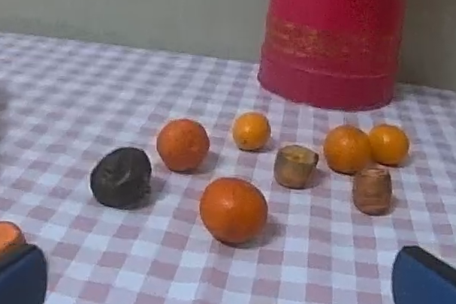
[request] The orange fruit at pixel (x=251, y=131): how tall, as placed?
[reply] In this pose, the height of the orange fruit at pixel (x=251, y=131) is 24 mm.
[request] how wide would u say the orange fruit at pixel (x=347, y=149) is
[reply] To fit around the orange fruit at pixel (x=347, y=149), the fingers should spread 38 mm.
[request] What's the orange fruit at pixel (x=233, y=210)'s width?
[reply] To fit around the orange fruit at pixel (x=233, y=210), the fingers should spread 42 mm.
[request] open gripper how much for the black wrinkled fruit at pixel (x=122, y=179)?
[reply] The real-world width of the black wrinkled fruit at pixel (x=122, y=179) is close to 41 mm.
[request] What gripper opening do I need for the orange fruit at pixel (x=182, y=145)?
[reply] To fit around the orange fruit at pixel (x=182, y=145), the fingers should spread 39 mm.
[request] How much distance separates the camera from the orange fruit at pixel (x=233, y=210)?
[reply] The camera sees the orange fruit at pixel (x=233, y=210) at a depth of 327 mm.
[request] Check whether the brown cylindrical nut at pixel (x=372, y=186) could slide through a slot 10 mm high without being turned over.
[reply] No.
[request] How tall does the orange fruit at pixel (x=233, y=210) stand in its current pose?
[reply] In this pose, the height of the orange fruit at pixel (x=233, y=210) is 34 mm.
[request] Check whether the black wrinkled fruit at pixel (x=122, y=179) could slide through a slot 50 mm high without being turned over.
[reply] Yes.
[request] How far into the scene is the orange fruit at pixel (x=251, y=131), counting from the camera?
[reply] The camera's distance to the orange fruit at pixel (x=251, y=131) comes out to 454 mm.
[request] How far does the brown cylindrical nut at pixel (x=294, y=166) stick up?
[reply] As it sits, the brown cylindrical nut at pixel (x=294, y=166) is 21 mm tall.
